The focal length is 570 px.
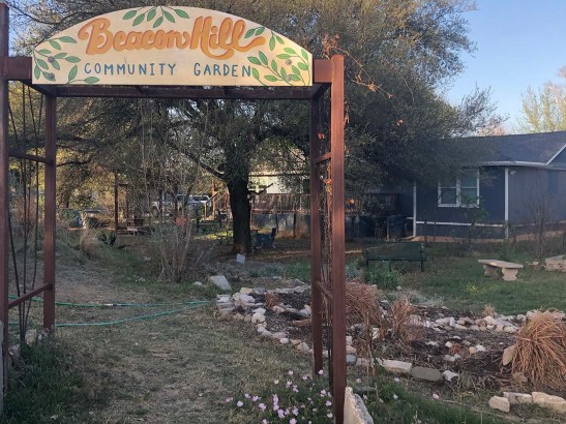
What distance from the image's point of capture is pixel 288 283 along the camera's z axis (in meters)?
9.75

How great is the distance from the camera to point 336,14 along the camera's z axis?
11.5 metres

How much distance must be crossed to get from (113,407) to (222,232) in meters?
14.6

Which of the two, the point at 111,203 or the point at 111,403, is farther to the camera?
the point at 111,203

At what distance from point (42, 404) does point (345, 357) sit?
199 centimetres

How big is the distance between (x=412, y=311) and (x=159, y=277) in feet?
16.4

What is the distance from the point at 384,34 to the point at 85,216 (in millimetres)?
10482

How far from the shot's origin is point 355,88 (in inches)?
450

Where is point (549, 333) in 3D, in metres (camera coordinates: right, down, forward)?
(2.34, 1.06, 5.20)

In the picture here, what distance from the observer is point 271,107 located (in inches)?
467

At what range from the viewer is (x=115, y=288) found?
894cm

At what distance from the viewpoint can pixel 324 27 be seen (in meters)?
11.3

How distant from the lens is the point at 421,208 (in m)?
19.8

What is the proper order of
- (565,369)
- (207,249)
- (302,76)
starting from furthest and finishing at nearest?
(207,249)
(565,369)
(302,76)

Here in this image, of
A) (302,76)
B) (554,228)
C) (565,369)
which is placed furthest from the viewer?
(554,228)

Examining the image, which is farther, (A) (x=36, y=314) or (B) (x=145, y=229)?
(B) (x=145, y=229)

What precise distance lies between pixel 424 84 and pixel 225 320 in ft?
27.2

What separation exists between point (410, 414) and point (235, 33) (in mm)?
2730

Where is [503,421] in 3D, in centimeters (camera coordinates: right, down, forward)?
(153, 146, 415)

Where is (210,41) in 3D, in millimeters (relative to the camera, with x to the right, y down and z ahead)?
(-488, -1146, 3786)

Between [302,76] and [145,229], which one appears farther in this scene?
[145,229]

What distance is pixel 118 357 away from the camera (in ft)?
16.8

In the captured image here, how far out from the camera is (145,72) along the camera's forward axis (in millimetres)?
3753
